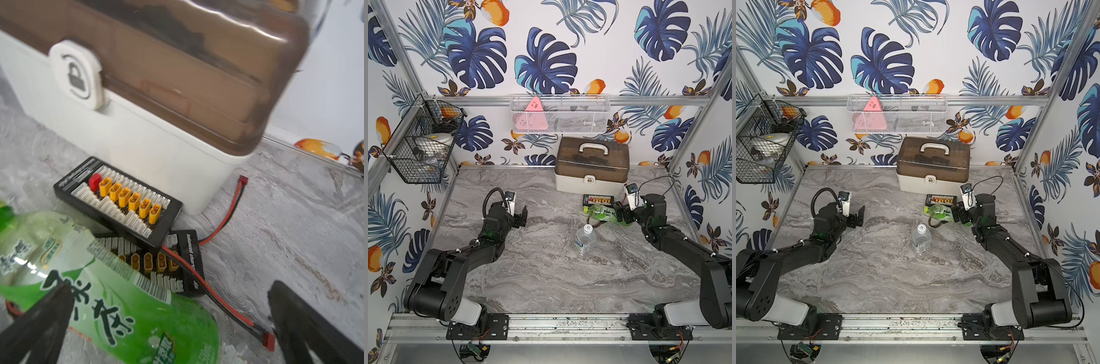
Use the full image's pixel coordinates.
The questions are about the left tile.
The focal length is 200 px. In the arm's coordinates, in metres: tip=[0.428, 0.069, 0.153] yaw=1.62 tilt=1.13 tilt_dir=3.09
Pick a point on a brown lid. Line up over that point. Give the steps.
Brown lid: pixel (142, 95)
Going straight down, the gripper lands at: (151, 313)
Gap right in the picture ≈ -0.029 m
Gap up in the picture ≈ 0.143 m
Picture right, in the arm's axes = (cos(yaw), sin(yaw)) = (cos(1.62), sin(1.62)) = (-0.049, 0.999)
Picture up, in the arm's axes = (-sin(yaw), cos(yaw)) = (-0.999, -0.049)
Move = gap right × picture right + gap up × picture up = -0.029 × (-0.049, 0.999) + 0.143 × (-0.999, -0.049) = (-0.141, -0.036) m
Goal = tip + move = (0.428, 0.069) + (-0.141, -0.036) = (0.287, 0.033) m
Distance to move = √((-0.141)² + (-0.036)²) = 0.146 m
Lined up before moving (within 0.02 m)? 0.146 ≥ 0.02, so no
